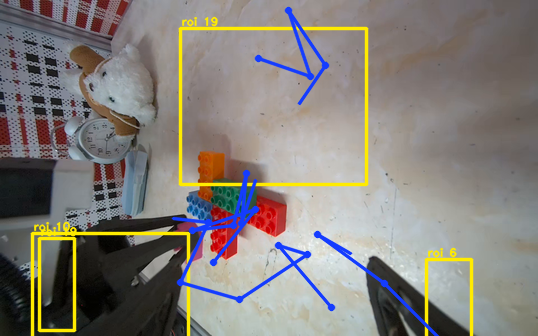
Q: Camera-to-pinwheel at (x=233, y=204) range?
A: 22.8 cm
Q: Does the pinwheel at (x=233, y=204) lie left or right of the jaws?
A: left
